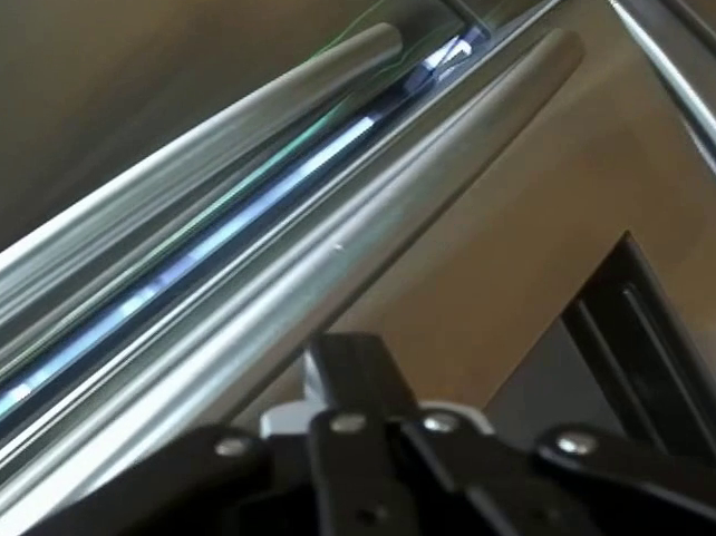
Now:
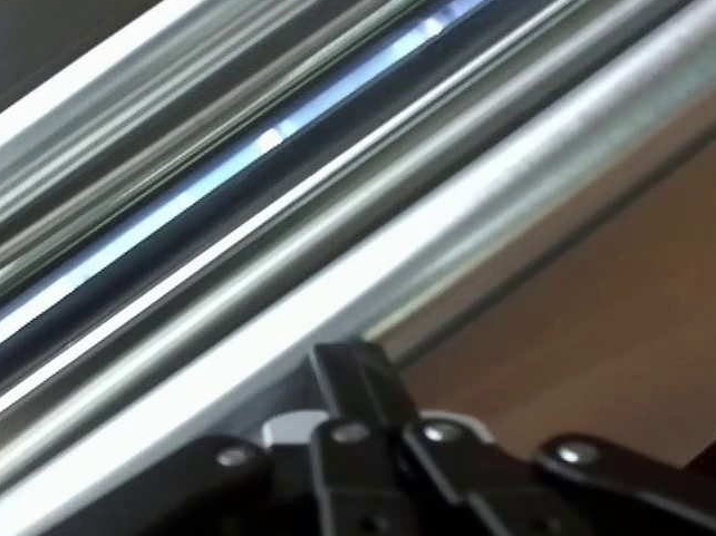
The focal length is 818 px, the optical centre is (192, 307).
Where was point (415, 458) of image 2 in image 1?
on the gripper
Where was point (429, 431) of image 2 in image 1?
on the gripper
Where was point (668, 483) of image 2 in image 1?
on the gripper
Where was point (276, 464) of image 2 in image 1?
on the gripper
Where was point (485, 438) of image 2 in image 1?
on the gripper
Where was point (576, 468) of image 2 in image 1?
on the gripper
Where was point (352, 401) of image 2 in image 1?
on the gripper
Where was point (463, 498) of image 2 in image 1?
on the gripper
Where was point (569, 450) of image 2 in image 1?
on the gripper
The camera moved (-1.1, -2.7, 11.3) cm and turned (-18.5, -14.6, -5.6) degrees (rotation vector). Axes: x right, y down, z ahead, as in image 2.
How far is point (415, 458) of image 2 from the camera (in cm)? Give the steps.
Match in image 1: it moves with the camera, so can't triangulate
Estimated depth ≈ 12.1 cm
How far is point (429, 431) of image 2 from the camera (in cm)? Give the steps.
Match in image 1: it moves with the camera, so can't triangulate
Estimated depth ≈ 12.7 cm
